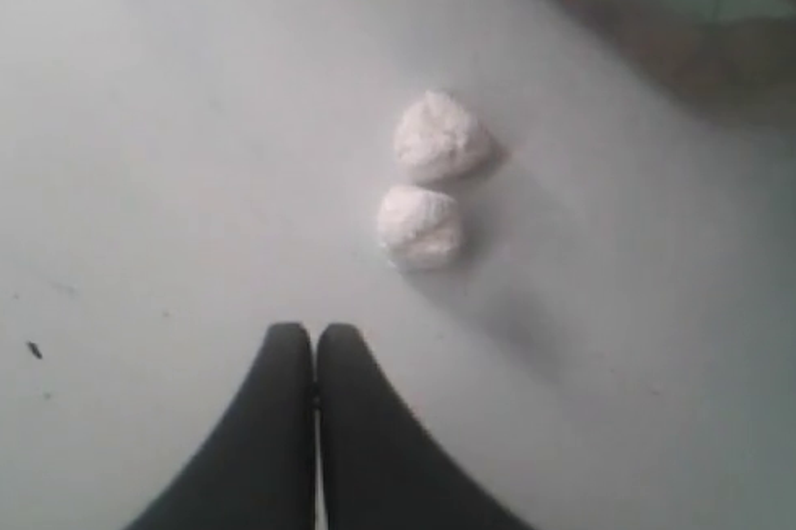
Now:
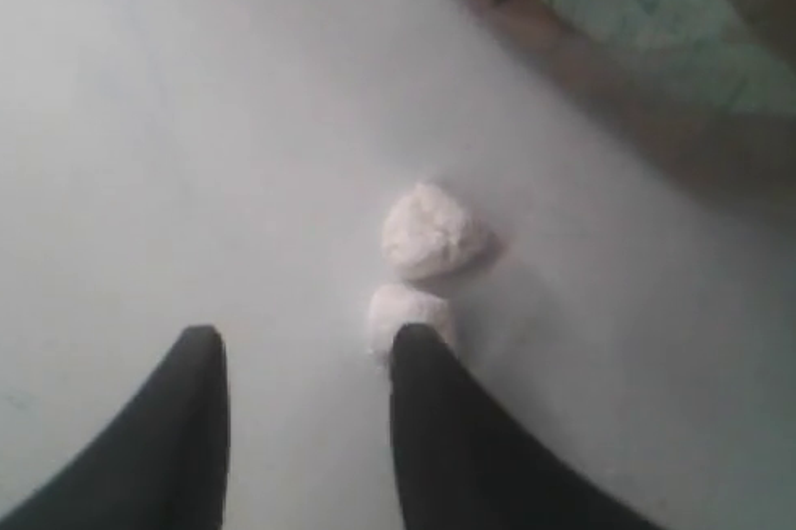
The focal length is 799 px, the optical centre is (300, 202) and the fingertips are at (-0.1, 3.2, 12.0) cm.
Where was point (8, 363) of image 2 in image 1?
[56, 253]
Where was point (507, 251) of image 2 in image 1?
[510, 157]
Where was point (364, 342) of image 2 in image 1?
[376, 237]
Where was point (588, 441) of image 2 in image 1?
[583, 333]
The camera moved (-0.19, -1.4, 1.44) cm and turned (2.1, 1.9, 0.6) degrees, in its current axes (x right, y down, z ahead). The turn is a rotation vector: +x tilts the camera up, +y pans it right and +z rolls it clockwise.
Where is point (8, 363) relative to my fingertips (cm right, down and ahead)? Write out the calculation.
Match in image 1: (56, 253)
Lens distortion: small
Corrected for the turn = (56, 253) rotated by (-2.1, -1.9, -0.6) degrees = (27, 286)
Parallax in y = 286 - 363 = -77 px
Pixels from centre = 286 - 202 = 84 px
Depth = (focal length · move down - pixels from centre · move ahead) / parallax = (799 · (-1.4) - 84 · 1.44) / (-77) = (-1118.6 - 120.96) / (-77) = -1239.56 / (-77) = 16.1 cm
Right of the camera = (x - centre x) · depth / focal length = (8 - 300) · 16.1 / 799 = -5.9 cm
Down from the camera = (y - centre y) · depth / focal length = (363 - 202) · 16.1 / 799 = 3.2 cm
Offset = (right, down, depth) - fingertips = (-5.9, 3.2, 16.1) - (-0.1, 3.2, 12.0) = (-5.8, 0.0, 4.1) cm
Would the fingertips close on that exact spot? no
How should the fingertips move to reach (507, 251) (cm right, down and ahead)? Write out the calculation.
Match in image 1: (510, 157)
Lens distortion: small
Corrected for the turn = (510, 157) rotated by (-2.1, -1.9, -0.6) degrees = (481, 185)
Parallax in y = 185 - 251 = -66 px
Pixels from centre = 185 - 202 = -17 px
Depth = (focal length · move down - pixels from centre · move ahead) / parallax = (799 · (-1.4) - (-17) · 1.44) / (-66) = (-1118.6 - (-24.48)) / (-66) = -1094.12 / (-66) = 16.6 cm
Right of the camera = (x - centre x) · depth / focal length = (507 - 300) · 16.6 / 799 = 4.3 cm
Down from the camera = (y - centre y) · depth / focal length = (251 - 202) · 16.6 / 799 = 1.0 cm
Offset = (right, down, depth) - fingertips = (4.3, 1.0, 16.6) - (-0.1, 3.2, 12.0) = (4.4, -2.2, 4.6) cm
Would the fingertips close on that exact spot? no
